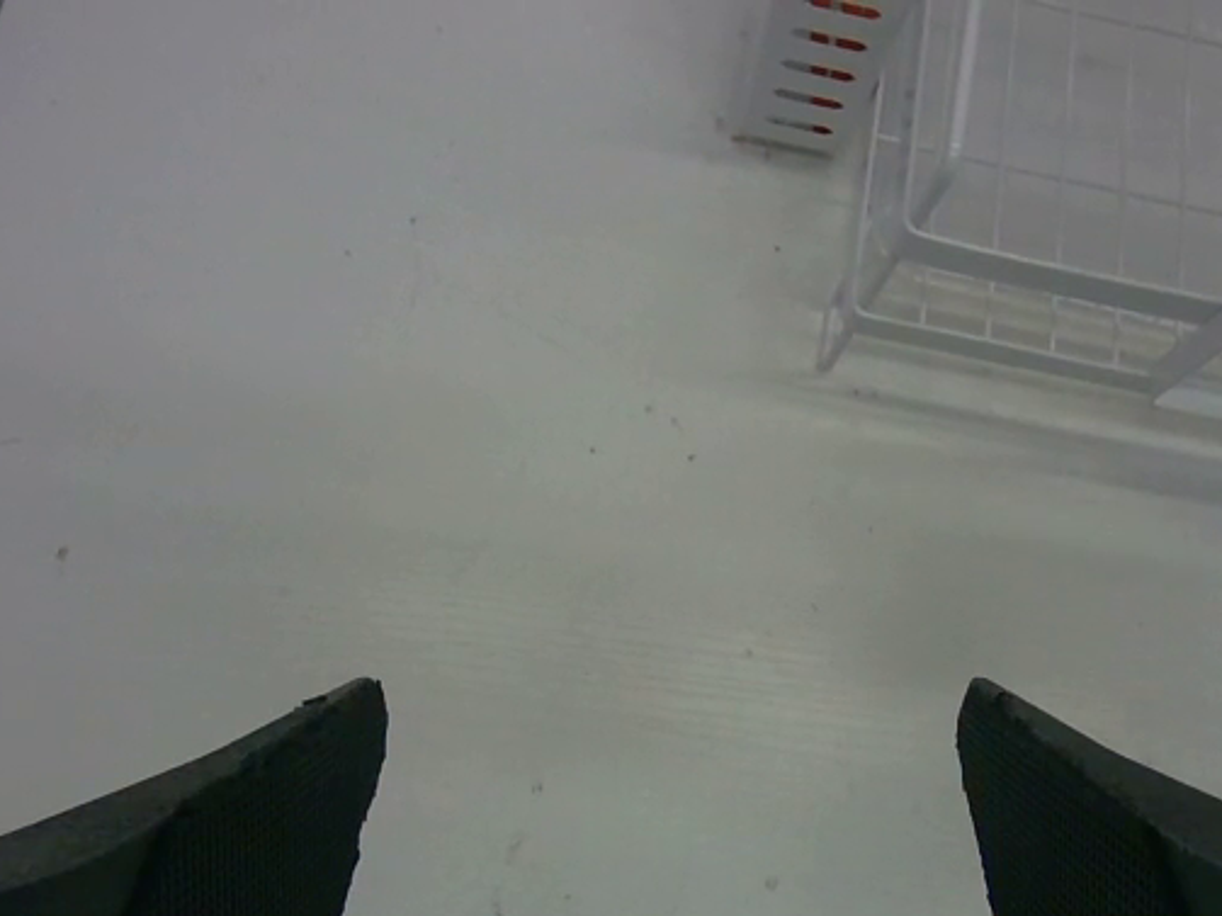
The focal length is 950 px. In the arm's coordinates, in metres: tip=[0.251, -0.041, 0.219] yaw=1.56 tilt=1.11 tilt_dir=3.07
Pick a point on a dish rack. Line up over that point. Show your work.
Dish rack: pixel (1196, 205)
Going straight down, the gripper lands at: (613, 807)
Gap right in the picture ≈ 0.259 m
Gap up in the picture ≈ 0.270 m
Picture right, in the arm's axes = (cos(yaw), sin(yaw)) = (cos(1.56), sin(1.56)) = (0.011, 1.000)
Picture up, in the arm's axes = (-sin(yaw), cos(yaw)) = (-1.000, 0.011)
Move = gap right × picture right + gap up × picture up = 0.259 × (0.011, 1.000) + 0.270 × (-1.000, 0.011) = (-0.267, 0.262) m
Target = tip + move = (0.251, -0.041) + (-0.267, 0.262) = (-0.016, 0.221) m
Distance to move = √((-0.267)² + 0.262²) = 0.374 m
Lined up before moving (within 0.02 m)? 0.374 ≥ 0.02, so no
